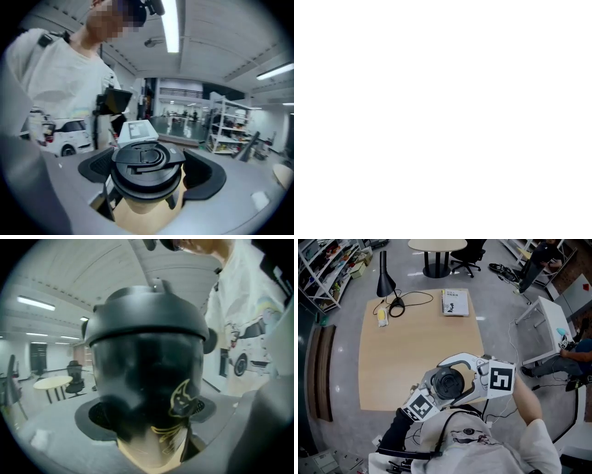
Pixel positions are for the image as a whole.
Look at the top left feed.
If I'm looking through this camera, how far away is the surface at (x=187, y=145)? Give it in meters. Digits only. -> 2.07
Which of the surface at (x=179, y=55) and the surface at (x=189, y=145) is at the front, depth-wise? -> surface at (x=179, y=55)
What's the straight distance from the surface at (x=179, y=55) over to the surface at (x=187, y=145)? Give it in meters. Digits only. -> 2.74
